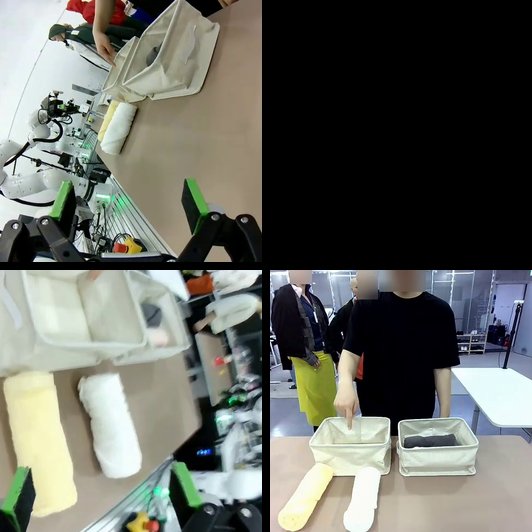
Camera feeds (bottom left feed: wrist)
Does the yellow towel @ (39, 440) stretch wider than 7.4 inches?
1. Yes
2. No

2

